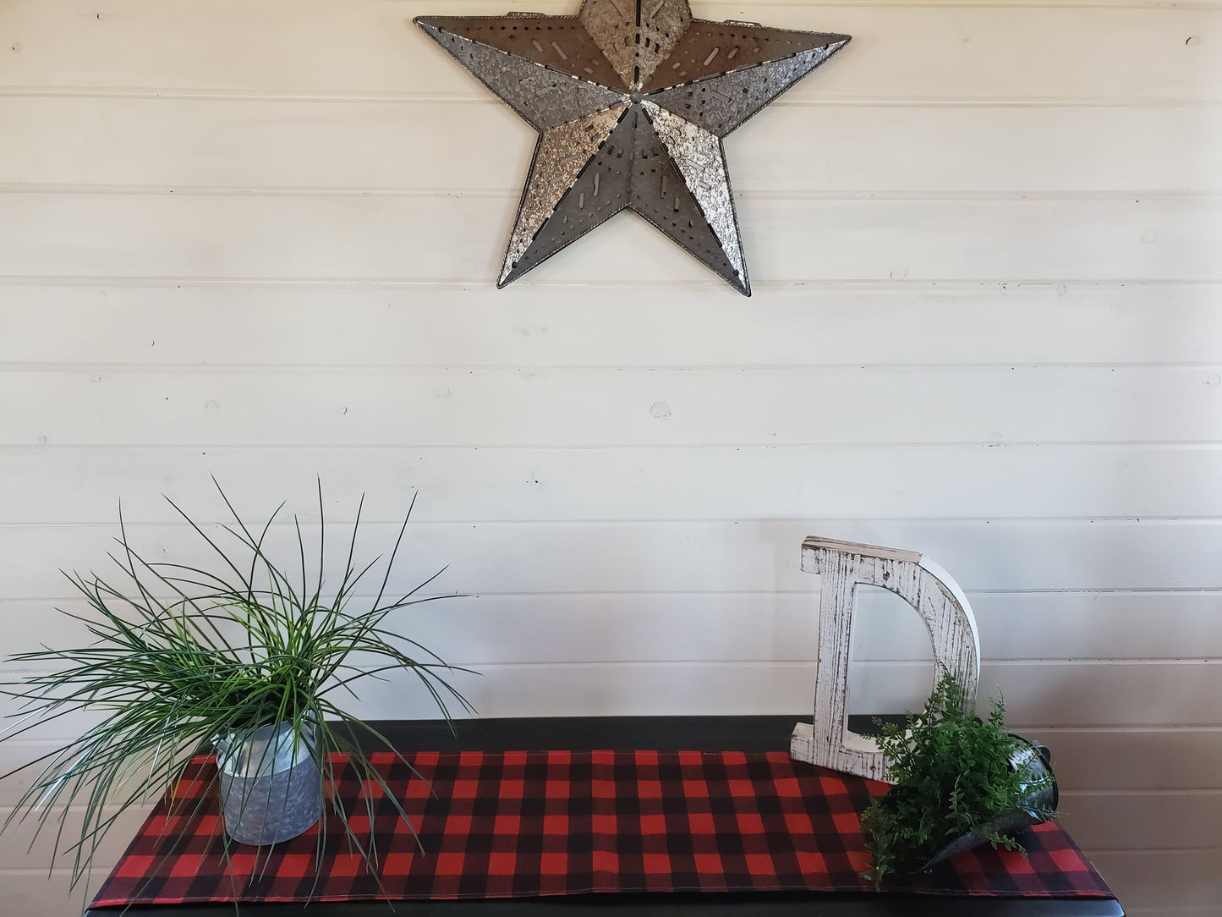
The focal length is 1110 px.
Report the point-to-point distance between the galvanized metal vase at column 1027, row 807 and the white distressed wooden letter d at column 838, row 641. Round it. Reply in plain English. 1 ft or so.
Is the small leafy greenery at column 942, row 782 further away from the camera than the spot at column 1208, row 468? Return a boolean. false
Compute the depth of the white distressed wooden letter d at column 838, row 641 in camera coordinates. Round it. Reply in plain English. 4 ft from the camera.
